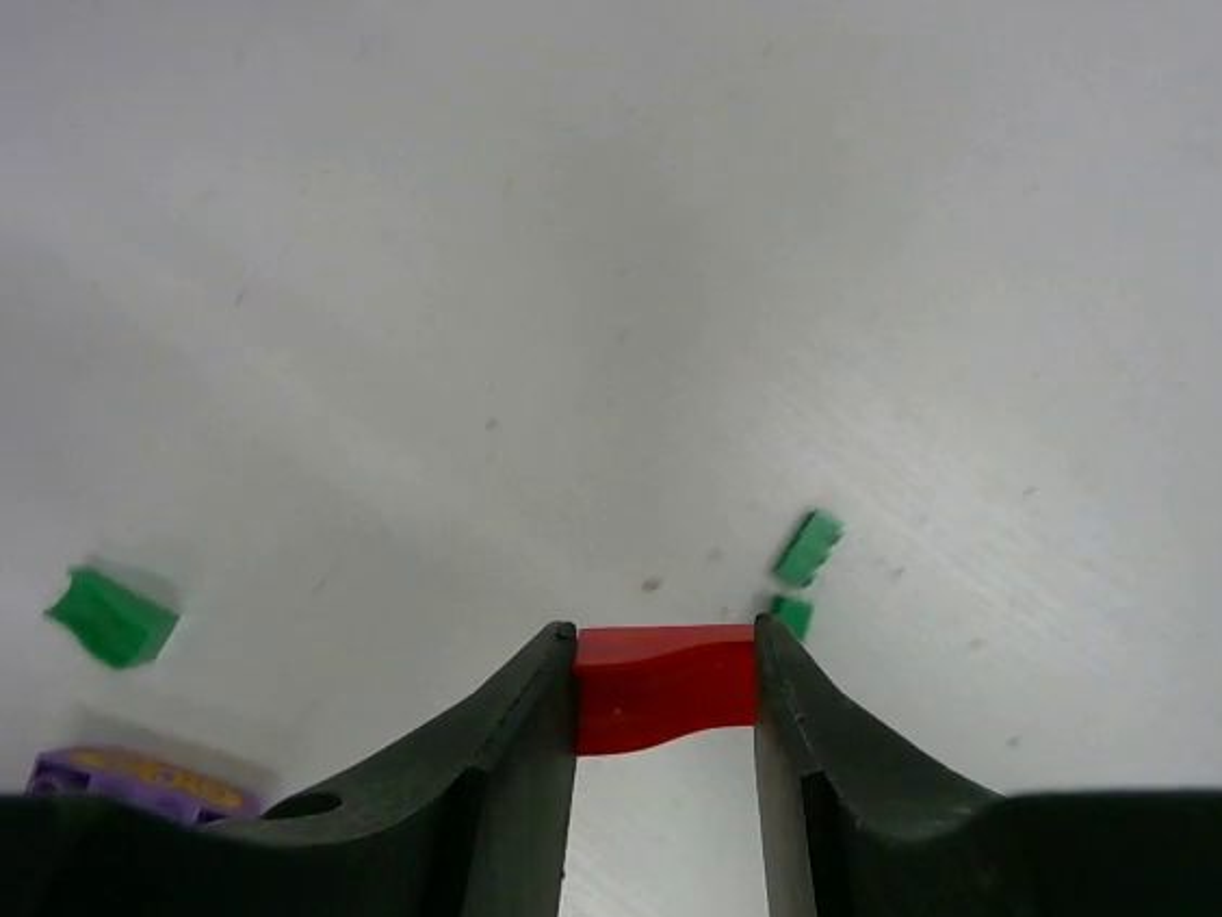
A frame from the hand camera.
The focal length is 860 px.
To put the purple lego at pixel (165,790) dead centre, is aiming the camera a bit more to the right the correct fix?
no
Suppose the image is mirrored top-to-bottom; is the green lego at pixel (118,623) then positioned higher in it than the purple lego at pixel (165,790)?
no
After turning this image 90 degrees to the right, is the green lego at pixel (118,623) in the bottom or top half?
top
